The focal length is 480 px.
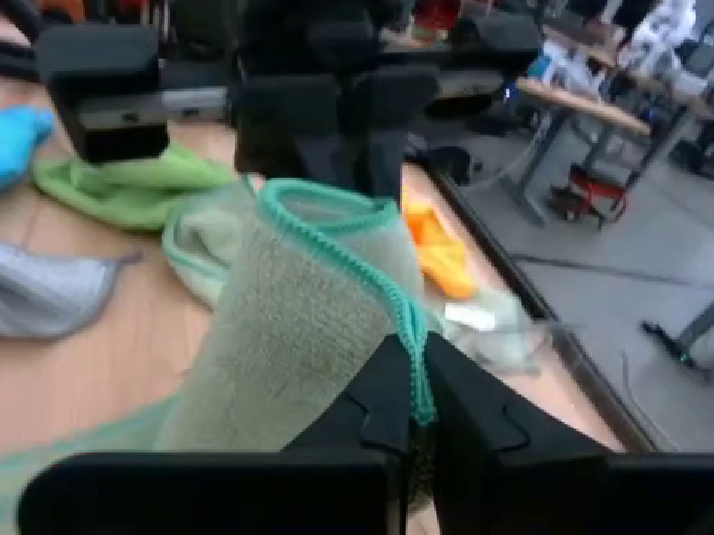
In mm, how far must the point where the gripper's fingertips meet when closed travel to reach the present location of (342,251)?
30

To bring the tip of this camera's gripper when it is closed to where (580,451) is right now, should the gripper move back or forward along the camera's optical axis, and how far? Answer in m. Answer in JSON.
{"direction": "back", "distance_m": 0.052}

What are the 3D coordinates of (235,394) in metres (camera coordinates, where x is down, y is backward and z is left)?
(0.036, -0.136, 0.034)

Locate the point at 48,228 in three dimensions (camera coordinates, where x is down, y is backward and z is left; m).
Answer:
(-0.032, -0.389, 0.250)

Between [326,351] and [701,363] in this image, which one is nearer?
[326,351]

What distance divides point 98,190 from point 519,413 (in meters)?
0.44

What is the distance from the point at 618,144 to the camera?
3.70 metres

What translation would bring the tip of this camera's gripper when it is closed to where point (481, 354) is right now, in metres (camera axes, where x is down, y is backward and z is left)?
(0.063, -0.342, -0.105)

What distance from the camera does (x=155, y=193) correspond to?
1.403 ft

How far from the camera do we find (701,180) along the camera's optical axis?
16.620 ft

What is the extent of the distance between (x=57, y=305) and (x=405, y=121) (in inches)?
10.59

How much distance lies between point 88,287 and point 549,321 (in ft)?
1.45

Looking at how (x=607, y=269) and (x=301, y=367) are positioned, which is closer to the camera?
(x=301, y=367)

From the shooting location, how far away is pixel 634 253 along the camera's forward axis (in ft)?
11.03

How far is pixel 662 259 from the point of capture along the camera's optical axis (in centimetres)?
344.7

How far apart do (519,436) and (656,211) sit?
5.00 meters

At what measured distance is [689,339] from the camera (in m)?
2.56

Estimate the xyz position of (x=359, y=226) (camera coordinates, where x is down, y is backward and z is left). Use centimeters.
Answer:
(-1.1, -12.8, -0.1)

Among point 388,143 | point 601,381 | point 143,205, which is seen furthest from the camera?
point 601,381

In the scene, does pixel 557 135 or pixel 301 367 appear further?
pixel 557 135

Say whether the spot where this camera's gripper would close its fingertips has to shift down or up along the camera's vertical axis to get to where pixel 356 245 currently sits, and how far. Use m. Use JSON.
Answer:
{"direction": "up", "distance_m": 0.025}

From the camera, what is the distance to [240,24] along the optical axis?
0.16 meters

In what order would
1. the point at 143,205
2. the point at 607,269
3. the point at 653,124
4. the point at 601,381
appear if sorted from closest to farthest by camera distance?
the point at 143,205 → the point at 601,381 → the point at 607,269 → the point at 653,124

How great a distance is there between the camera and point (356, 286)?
0.394 feet

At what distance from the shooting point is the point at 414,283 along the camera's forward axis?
0.435 feet

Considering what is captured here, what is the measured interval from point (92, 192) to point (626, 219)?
424.0 cm

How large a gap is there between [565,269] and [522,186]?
85.2cm
